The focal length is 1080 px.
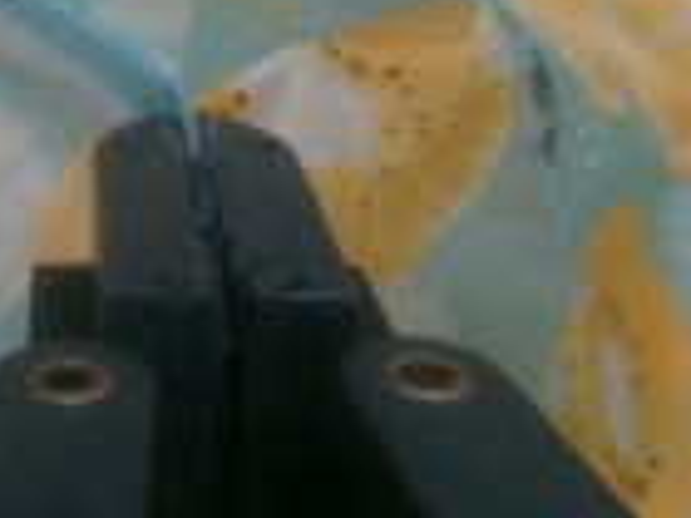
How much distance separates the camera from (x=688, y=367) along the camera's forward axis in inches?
6.38

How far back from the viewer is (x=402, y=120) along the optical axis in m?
0.15

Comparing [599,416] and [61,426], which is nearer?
[61,426]

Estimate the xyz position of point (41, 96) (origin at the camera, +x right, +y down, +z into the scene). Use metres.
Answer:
(-0.044, -0.023, 0.151)

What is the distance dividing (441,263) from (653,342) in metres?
0.03

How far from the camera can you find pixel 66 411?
6.6cm

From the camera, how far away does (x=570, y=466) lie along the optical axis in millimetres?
67

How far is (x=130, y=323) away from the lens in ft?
0.25

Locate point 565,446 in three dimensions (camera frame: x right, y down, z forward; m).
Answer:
(0.012, 0.011, 0.069)

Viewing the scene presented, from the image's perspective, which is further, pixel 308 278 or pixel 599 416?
pixel 599 416

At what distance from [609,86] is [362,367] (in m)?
0.11

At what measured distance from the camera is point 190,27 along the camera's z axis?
0.535ft

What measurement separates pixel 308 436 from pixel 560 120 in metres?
0.09

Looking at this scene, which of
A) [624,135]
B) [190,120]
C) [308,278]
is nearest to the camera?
[308,278]

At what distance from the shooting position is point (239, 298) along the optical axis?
0.264ft

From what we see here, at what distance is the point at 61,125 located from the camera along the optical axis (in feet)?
0.49

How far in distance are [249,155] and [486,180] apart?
0.203 feet
